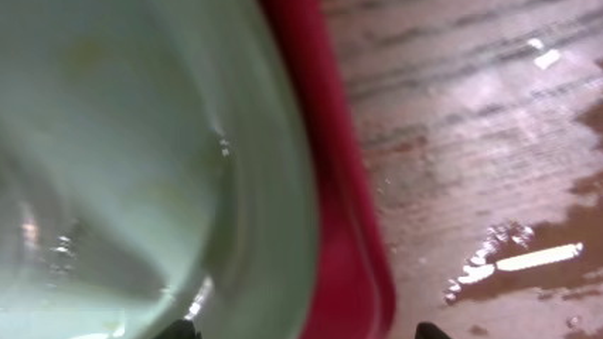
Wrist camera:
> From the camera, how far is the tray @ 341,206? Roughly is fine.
Around 0.10 metres.
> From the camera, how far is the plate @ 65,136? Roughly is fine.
Around 0.08 metres.
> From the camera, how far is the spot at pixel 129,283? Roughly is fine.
Around 0.11 metres.
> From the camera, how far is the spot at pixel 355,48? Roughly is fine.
Around 0.08 metres.
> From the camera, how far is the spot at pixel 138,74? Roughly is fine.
Around 0.08 metres.
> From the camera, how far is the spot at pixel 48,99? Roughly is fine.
Around 0.08 metres.
